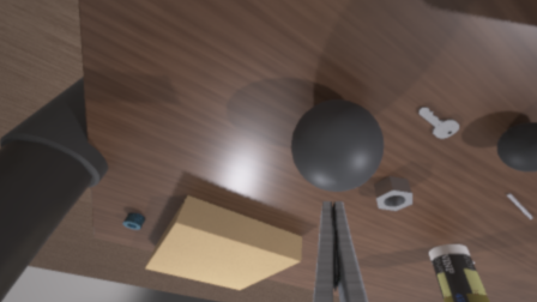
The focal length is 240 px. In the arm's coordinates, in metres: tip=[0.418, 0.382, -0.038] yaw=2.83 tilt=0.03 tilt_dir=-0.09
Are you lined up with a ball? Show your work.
Ball: at (337, 145)
Where the gripper would land: (328, 153)
Offset right in the picture: about 0.005 m
Offset up in the picture: about 0.006 m
Picture right, in the arm's axes = (cos(yaw), sin(yaw)) = (cos(2.83), sin(2.83)) = (-0.952, 0.307)
Picture up, in the arm's axes = (-sin(yaw), cos(yaw)) = (-0.307, -0.952)
Move = offset right * picture right + offset up * picture up = 0.005 * (-0.952, 0.307) + 0.006 * (-0.307, -0.952) = (-0.007, -0.004) m
Target = tip + move = (0.418, 0.382) + (-0.007, -0.004) = (0.411, 0.378) m
Distance to move = sqrt((-0.007)^2 + (-0.004)^2) = 0.008 m
Lined up (within 0.02 m)? 0.008 < 0.02, so yes
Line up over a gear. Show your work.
Gear: at (134, 221)
Where the gripper would land: (328, 153)
Offset right in the picture: about -0.275 m
Offset up in the picture: about -0.220 m
Picture right, in the arm's axes = (cos(yaw), sin(yaw)) = (cos(2.83), sin(2.83)) = (-0.952, 0.307)
Picture up, in the arm's axes = (-sin(yaw), cos(yaw)) = (-0.307, -0.952)
Move = offset right * picture right + offset up * picture up = -0.275 * (-0.952, 0.307) + (-0.220) * (-0.307, -0.952) = (0.329, 0.125) m
Target = tip + move = (0.418, 0.382) + (0.329, 0.125) = (0.747, 0.507) m
Distance to move = sqrt(0.329^2 + 0.125^2) = 0.352 m
Lined up before the move (within 0.02 m)? 0.352 >= 0.02, so no
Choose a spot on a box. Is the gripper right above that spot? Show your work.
Box: at (222, 247)
Where the gripper would land: (328, 153)
Offset right in the picture: about -0.134 m
Offset up in the picture: about -0.230 m
Picture right, in the arm's axes = (cos(yaw), sin(yaw)) = (cos(2.83), sin(2.83)) = (-0.952, 0.307)
Picture up, in the arm's axes = (-sin(yaw), cos(yaw)) = (-0.307, -0.952)
Move = offset right * picture right + offset up * picture up = -0.134 * (-0.952, 0.307) + (-0.230) * (-0.307, -0.952) = (0.198, 0.178) m
Target = tip + move = (0.418, 0.382) + (0.198, 0.178) = (0.616, 0.560) m
Distance to move = sqrt(0.198^2 + 0.178^2) = 0.266 m
Lined up (within 0.02 m)? 0.266 >= 0.02, so no
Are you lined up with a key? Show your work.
Key: at (439, 125)
Where the gripper would land: (328, 153)
Offset right in the picture: about 0.104 m
Offset up in the picture: about -0.021 m (measured in the arm's xy plane; from this camera angle, the point appears above the landing spot)
Picture right, in the arm's axes = (cos(yaw), sin(yaw)) = (cos(2.83), sin(2.83)) = (-0.952, 0.307)
Picture up, in the arm's axes = (-sin(yaw), cos(yaw)) = (-0.307, -0.952)
Move = offset right * picture right + offset up * picture up = 0.104 * (-0.952, 0.307) + (-0.021) * (-0.307, -0.952) = (-0.093, 0.052) m
Target = tip + move = (0.418, 0.382) + (-0.093, 0.052) = (0.325, 0.434) m
Distance to move = sqrt((-0.093)^2 + 0.052^2) = 0.107 m
Lined up (within 0.02 m)? 0.107 >= 0.02, so no
